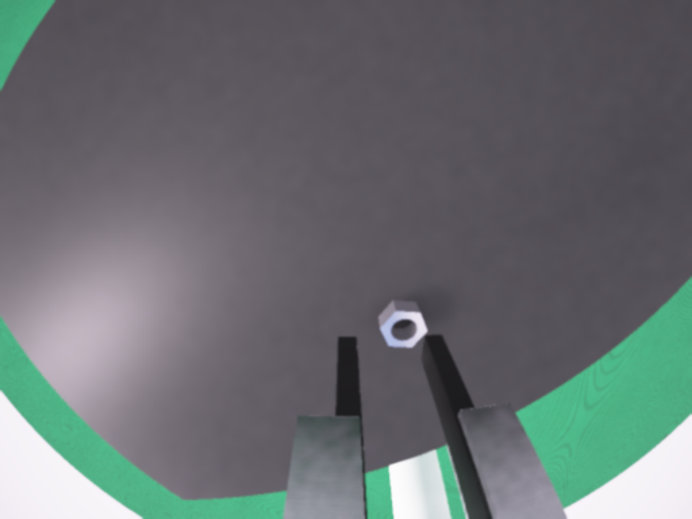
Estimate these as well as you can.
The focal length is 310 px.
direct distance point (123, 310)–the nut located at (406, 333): 21.4 cm
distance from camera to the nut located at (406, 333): 19.0 cm
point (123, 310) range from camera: 19.6 cm
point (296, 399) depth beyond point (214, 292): 3.4 cm
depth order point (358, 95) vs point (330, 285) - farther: point (330, 285)
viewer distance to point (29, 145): 14.4 cm
